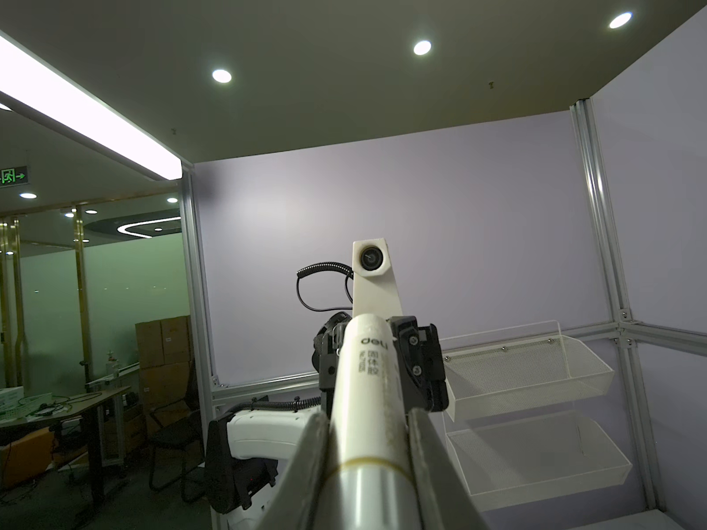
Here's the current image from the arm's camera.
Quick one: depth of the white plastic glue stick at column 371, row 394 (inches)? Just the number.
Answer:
3.7
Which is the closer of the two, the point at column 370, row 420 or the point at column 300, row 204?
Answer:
point at column 370, row 420
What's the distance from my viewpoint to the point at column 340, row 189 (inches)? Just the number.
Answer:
29.9
